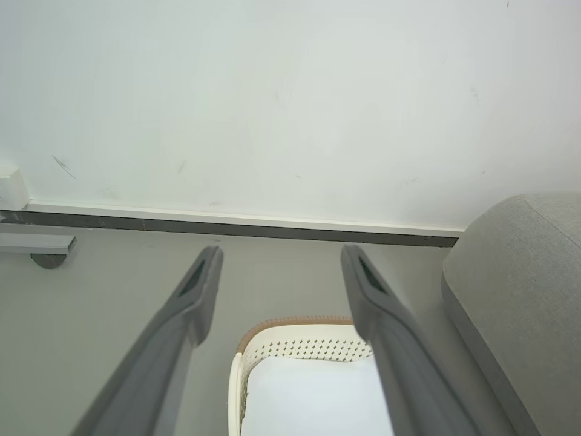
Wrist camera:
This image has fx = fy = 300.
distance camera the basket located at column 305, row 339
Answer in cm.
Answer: 48.2 cm.
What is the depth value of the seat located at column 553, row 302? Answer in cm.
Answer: 43.4 cm.
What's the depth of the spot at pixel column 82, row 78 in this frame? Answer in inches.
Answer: 21.6 in.
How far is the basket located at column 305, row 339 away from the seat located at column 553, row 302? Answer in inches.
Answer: 14.7 in.
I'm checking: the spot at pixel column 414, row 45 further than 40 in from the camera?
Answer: Nope.
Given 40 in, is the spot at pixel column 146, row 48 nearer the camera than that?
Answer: Yep.
